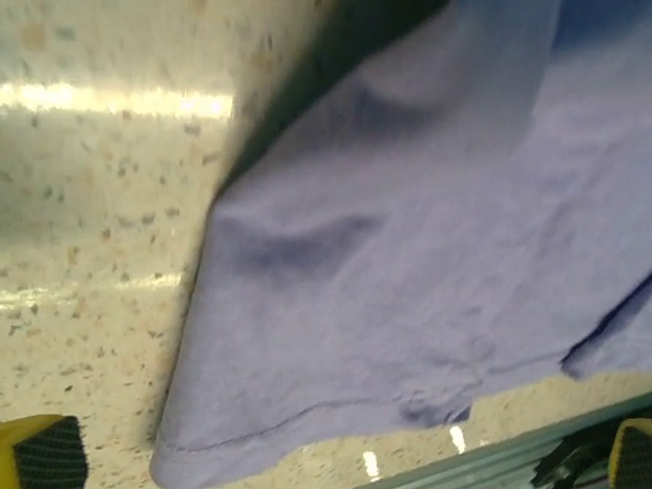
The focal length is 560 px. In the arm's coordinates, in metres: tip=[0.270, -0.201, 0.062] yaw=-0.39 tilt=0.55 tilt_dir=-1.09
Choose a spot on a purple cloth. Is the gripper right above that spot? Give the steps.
Purple cloth: pixel (543, 190)
Where the gripper would land: (247, 244)
Gap right in the picture: about 0.087 m
Gap up in the picture: about -0.016 m, after correcting for the viewing angle (in raw pixels, the point is above the landing spot)
Picture right, in the arm's axes = (cos(yaw), sin(yaw)) = (cos(-0.39), sin(-0.39)) = (0.925, -0.380)
Picture up, in the arm's axes = (-sin(yaw), cos(yaw)) = (0.380, 0.925)
Move = gap right * picture right + gap up * picture up = 0.087 * (0.925, -0.380) + (-0.016) * (0.380, 0.925) = (0.074, -0.048) m
Target = tip + move = (0.270, -0.201) + (0.074, -0.048) = (0.344, -0.249) m
Length of the move = sqrt(0.074^2 + (-0.048)^2) = 0.088 m
Lined up (within 0.02 m)? 0.088 >= 0.02, so no
